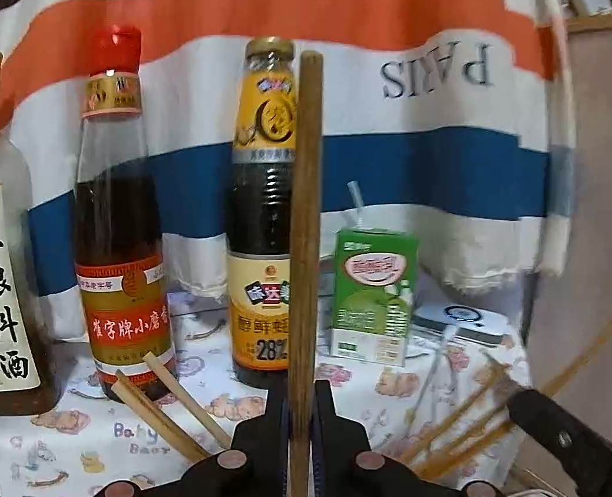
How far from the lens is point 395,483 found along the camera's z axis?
0.211 ft

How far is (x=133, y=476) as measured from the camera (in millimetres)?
192

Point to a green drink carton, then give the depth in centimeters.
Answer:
(373, 298), 28.2 centimeters

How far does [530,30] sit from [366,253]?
281 mm

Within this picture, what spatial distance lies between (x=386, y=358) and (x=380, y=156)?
0.564 ft

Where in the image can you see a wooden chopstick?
(306, 233)

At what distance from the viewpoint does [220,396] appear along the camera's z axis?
9.27 inches

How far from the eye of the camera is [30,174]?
0.190m

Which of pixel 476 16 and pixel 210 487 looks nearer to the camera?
pixel 210 487

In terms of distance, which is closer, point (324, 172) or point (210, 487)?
point (210, 487)

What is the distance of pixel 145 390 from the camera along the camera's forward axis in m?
0.217

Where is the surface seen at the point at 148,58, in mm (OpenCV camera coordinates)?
(-117, -149, 231)

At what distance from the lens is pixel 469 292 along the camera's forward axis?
24.8 centimetres

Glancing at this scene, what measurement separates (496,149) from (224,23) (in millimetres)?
206

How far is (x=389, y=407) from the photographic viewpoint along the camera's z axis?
0.900ft

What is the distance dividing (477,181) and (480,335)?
0.530 ft

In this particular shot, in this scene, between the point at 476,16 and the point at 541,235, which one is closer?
the point at 476,16

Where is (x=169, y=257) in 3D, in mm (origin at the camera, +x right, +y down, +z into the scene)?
(-103, 5, 261)

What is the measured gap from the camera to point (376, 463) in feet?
0.230
